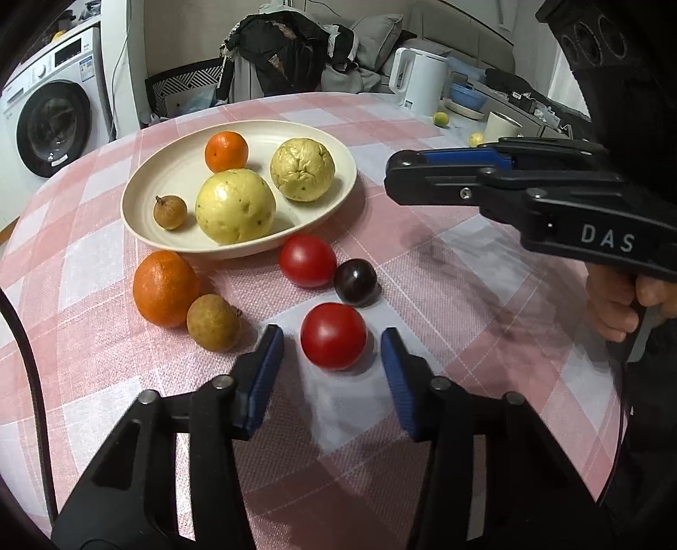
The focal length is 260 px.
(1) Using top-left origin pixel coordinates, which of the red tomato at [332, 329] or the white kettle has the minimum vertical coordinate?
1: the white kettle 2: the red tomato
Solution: 1
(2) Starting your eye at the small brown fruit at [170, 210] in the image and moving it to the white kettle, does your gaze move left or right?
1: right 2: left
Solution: 1
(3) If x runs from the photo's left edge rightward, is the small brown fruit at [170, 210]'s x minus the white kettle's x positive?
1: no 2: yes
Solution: 1
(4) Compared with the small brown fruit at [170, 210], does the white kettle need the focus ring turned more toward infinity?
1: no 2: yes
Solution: 2
